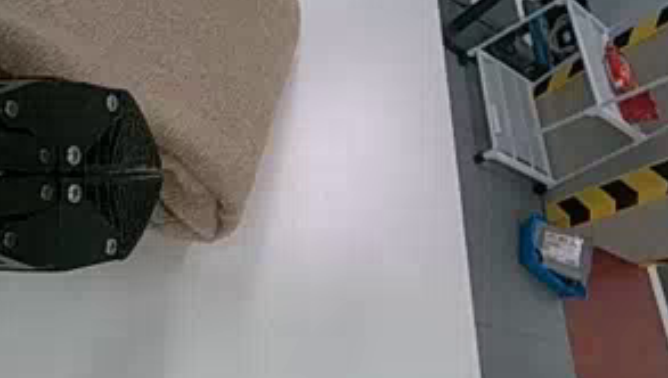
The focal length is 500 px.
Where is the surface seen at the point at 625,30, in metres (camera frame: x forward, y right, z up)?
(2.053, 1.222, 0.665)

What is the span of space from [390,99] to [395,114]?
0.014 meters

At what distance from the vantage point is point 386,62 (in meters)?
0.417

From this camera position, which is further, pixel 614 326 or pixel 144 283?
pixel 614 326

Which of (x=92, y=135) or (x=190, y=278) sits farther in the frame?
(x=190, y=278)

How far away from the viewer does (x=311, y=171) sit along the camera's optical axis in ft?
1.052

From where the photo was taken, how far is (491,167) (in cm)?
200.9

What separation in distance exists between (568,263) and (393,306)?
1.726 meters

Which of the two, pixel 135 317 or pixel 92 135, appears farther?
pixel 135 317

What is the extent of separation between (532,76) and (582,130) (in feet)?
1.684

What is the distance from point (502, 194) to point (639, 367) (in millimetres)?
968

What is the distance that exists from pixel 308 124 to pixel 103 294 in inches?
6.80

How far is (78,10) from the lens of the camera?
24.1 cm

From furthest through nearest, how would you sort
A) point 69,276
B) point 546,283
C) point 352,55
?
point 546,283 > point 352,55 > point 69,276

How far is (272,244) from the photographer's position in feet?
0.928

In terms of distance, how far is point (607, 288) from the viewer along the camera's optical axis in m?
2.219

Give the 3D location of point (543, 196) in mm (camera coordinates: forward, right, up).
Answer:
(2145, 904, -33)

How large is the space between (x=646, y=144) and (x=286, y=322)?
6.456 ft

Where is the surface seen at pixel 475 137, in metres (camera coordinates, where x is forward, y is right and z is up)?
(2.013, 0.574, 0.210)

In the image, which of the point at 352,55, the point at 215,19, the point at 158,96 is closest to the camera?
the point at 158,96

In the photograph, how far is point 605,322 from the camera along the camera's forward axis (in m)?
2.099

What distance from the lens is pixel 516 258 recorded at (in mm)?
1883

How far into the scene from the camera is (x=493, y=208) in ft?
6.275
